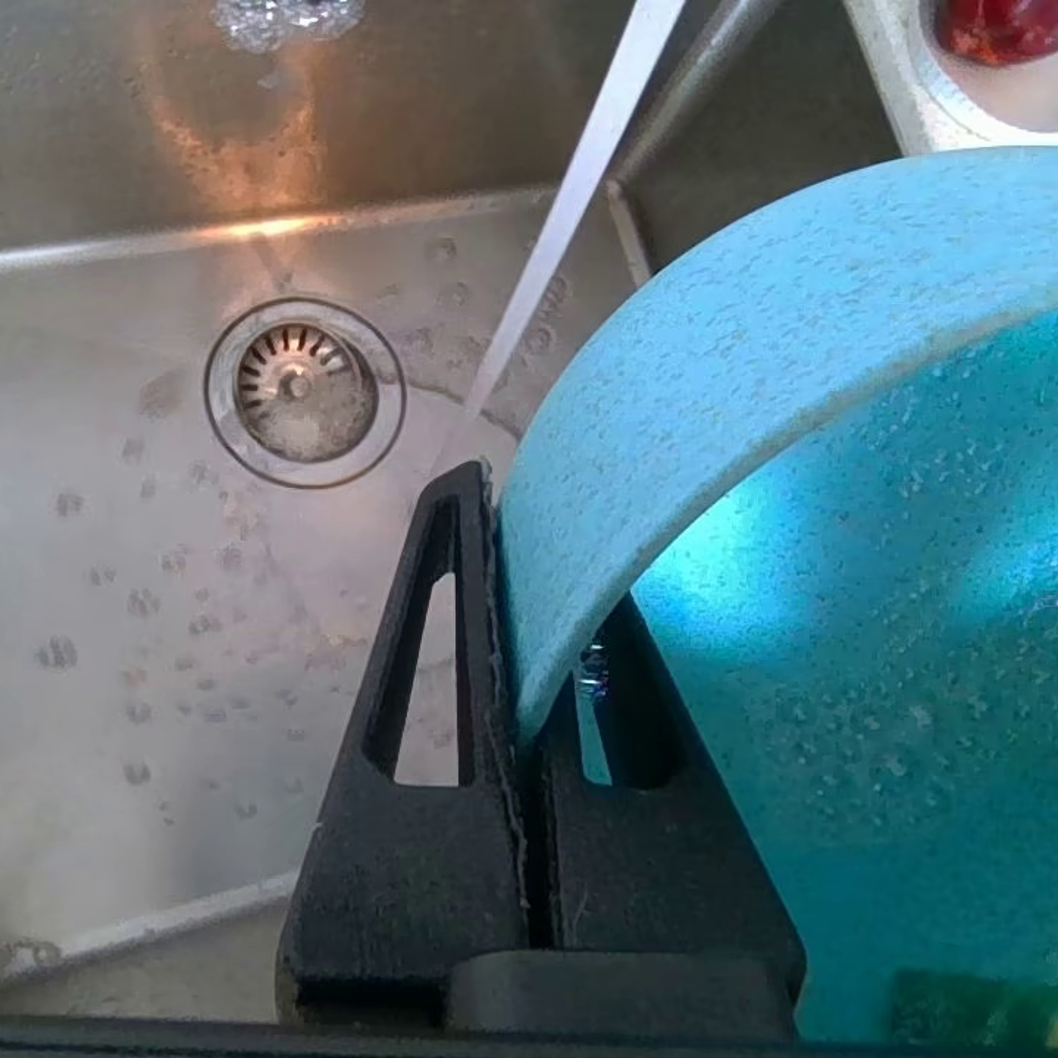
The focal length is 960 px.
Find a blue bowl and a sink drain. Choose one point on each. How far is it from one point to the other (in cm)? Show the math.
Blue bowl: at (1048, 732), depth ≈ 16.2 cm
Sink drain: at (303, 387), depth ≈ 54.4 cm
Gap across the image ≈ 20.5 cm
Depth gap = 54.4 - 16.2 = 38.2 cm
Straight-line distance = √(gap across the image² + depth gap²) = √(20.5² + 38.2²) = 43.4 cm
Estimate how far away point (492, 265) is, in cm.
58.9
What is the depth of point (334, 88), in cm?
47.4
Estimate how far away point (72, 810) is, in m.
0.47
